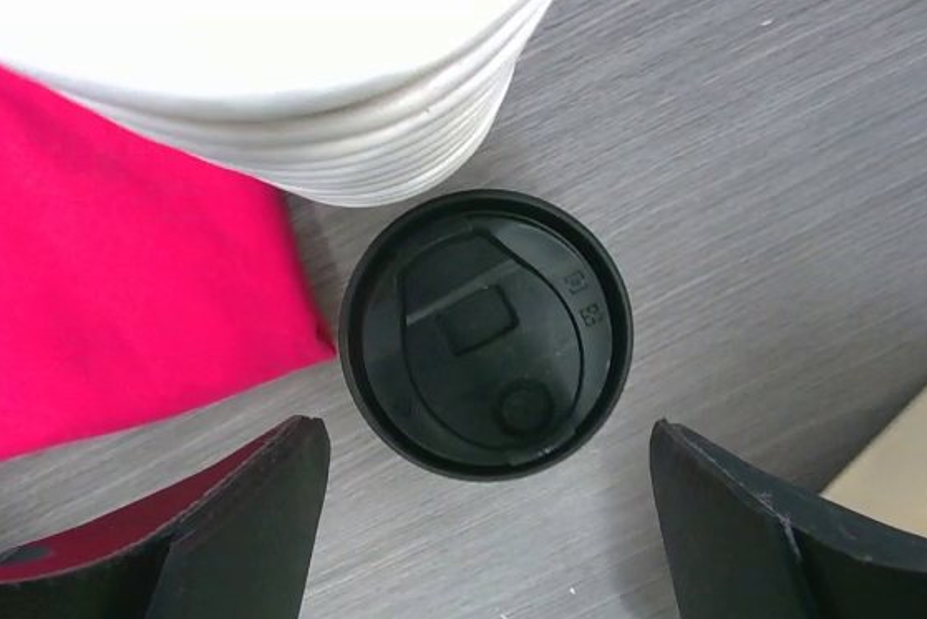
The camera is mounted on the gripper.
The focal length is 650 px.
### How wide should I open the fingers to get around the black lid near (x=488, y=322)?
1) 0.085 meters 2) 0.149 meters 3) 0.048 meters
1) 0.085 meters

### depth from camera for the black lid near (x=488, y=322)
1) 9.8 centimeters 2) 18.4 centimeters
2) 18.4 centimeters

